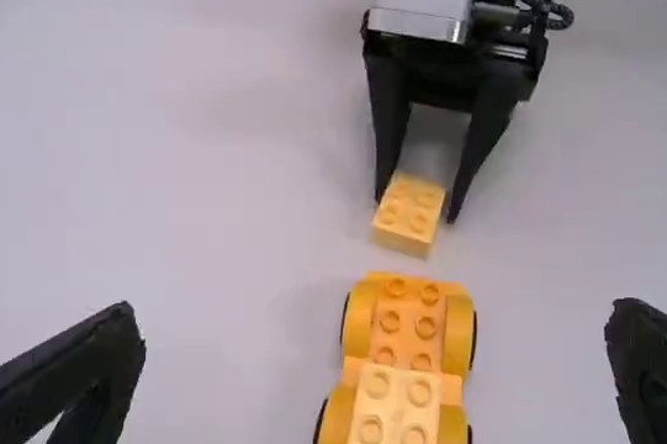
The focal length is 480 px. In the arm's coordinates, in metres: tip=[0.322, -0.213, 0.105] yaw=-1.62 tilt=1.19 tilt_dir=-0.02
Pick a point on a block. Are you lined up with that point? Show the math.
Block: pixel (409, 206)
Spot straight below the gripper: (399, 440)
Offset right in the picture ≈ 0.009 m
Offset up in the picture ≈ 0.114 m
Picture right, in the arm's axes = (cos(yaw), sin(yaw)) = (cos(-1.62), sin(-1.62)) = (-0.049, -0.999)
Picture up, in the arm's axes = (-sin(yaw), cos(yaw)) = (0.999, -0.049)
Move = offset right × picture right + offset up × picture up = 0.009 × (-0.049, -0.999) + 0.114 × (0.999, -0.049) = (0.113, -0.015) m
New position = tip + move = (0.322, -0.213) + (0.113, -0.015) = (0.435, -0.228) m
Distance to move = √(0.113² + (-0.015)²) = 0.114 m
Lined up (within 0.02 m)? 0.114 ≥ 0.02, so no
